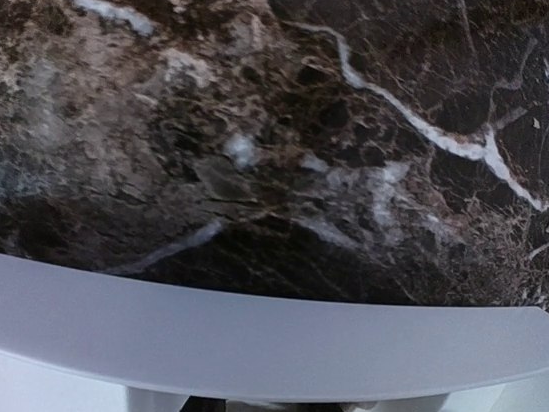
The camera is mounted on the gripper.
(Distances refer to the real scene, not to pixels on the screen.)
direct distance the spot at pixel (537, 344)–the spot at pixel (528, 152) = 0.07 m
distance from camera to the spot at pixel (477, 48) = 0.09 m
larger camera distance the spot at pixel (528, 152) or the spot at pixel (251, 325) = the spot at pixel (528, 152)
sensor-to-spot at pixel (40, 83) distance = 0.07 m
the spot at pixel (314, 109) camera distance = 0.09 m
